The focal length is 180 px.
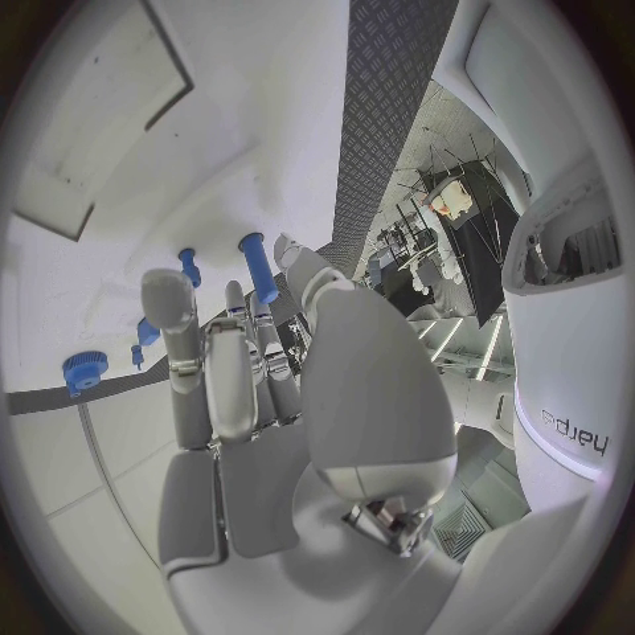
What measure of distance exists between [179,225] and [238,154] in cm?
4.8

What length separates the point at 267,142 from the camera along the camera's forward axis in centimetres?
7.6

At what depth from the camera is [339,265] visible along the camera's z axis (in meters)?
0.373

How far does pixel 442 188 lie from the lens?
1.065 m

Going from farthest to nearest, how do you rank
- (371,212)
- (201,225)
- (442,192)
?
(442,192), (371,212), (201,225)

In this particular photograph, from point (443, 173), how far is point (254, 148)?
7.540 ft

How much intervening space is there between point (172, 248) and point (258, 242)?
63 millimetres

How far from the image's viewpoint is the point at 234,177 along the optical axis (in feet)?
0.274

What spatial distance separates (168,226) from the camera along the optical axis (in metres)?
0.078

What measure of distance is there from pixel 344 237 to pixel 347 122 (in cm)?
16.9

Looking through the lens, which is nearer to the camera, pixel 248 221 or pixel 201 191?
pixel 201 191

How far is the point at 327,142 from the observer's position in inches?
3.71

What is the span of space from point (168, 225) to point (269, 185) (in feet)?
0.217

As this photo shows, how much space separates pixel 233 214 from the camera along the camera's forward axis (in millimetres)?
106

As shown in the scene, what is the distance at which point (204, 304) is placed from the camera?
0.187m

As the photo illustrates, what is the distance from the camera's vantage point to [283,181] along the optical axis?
4.23 inches

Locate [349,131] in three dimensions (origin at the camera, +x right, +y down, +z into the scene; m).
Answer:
(0.026, -0.100, 0.093)

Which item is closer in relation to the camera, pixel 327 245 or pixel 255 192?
pixel 255 192

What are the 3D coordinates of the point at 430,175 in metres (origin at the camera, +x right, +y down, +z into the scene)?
(1.245, -1.185, 1.379)

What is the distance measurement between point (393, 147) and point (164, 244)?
7.43 inches

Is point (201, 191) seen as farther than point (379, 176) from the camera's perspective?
No

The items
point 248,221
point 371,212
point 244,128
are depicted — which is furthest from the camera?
point 371,212

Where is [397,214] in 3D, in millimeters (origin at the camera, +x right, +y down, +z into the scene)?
(1114, -1056, 1992)
